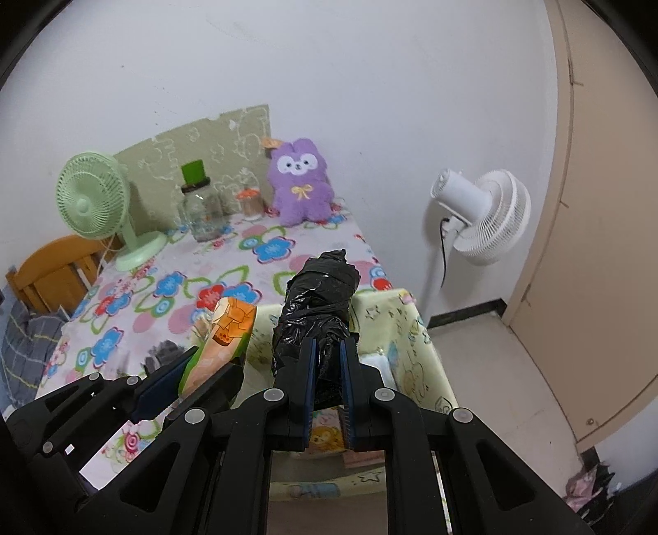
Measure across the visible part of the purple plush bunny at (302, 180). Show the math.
Actual size ≈ 12.4 cm
Edges: (272, 186), (326, 177)
Size in the image = sqrt((326 - 272)^2 + (186 - 177)^2) = 55 px
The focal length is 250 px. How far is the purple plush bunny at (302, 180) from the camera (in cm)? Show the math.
Distance from the camera = focal length * actual size / size in the image = 250 * 12.4 / 55 = 56.4 cm
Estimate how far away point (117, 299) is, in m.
0.404
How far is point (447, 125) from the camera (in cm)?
57.7
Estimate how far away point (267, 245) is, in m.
0.494
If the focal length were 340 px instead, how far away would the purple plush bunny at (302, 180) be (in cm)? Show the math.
Distance from the camera = focal length * actual size / size in the image = 340 * 12.4 / 55 = 76.7 cm
